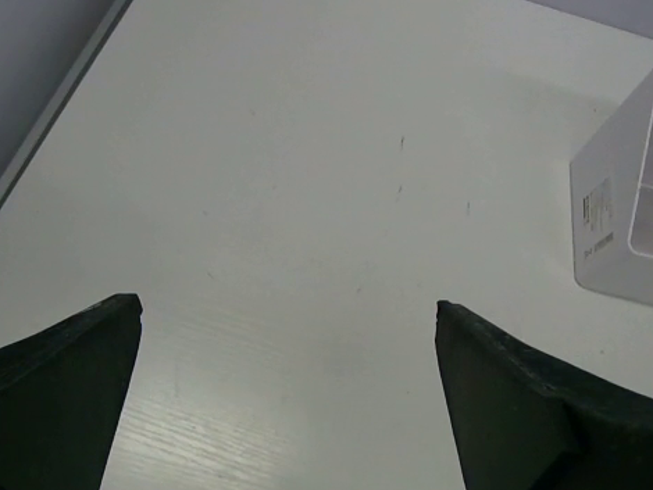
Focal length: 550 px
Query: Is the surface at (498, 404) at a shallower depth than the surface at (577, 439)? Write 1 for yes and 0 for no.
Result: 0
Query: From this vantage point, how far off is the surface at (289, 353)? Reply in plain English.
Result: Relative to the camera, the surface at (289, 353) sits at a depth of 40.5 centimeters.
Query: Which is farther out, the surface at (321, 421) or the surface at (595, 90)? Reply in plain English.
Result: Ranking the surface at (321, 421) and the surface at (595, 90) by depth, the farther comes out as the surface at (595, 90).
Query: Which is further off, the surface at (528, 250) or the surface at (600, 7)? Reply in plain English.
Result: From the camera's viewpoint, the farther of the surface at (528, 250) and the surface at (600, 7) is the surface at (600, 7).
